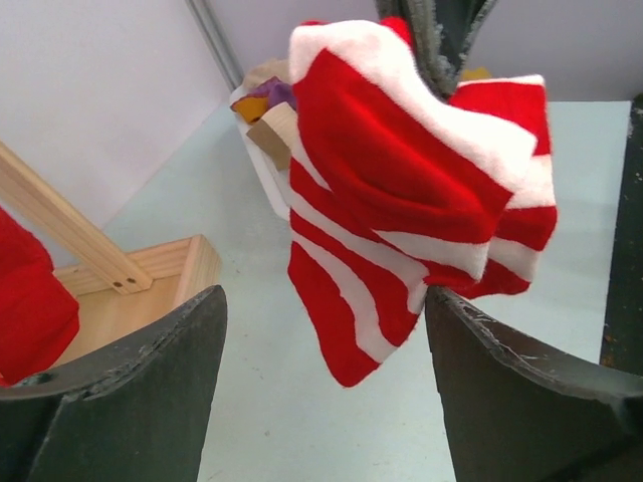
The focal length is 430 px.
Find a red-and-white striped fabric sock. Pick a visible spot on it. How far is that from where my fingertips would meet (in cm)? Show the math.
Where the fingertips would meet: at (326, 294), depth ≈ 14.9 cm
Red-and-white striped fabric sock: at (424, 208), depth ≈ 11.4 cm
Ahead = object depth - fingertip depth = 11.4 - 14.9 = -3.5 cm
Right of the fingertips ≈ 2.6 cm
Down from the fingertips ≈ -2.7 cm
Straight-line distance = √(ahead² + right² + down²) = √((-3.5)² + 2.6² + (-2.7)²) = 5.1 cm
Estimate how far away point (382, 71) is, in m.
0.106
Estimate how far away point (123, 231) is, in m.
0.684
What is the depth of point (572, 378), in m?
0.070
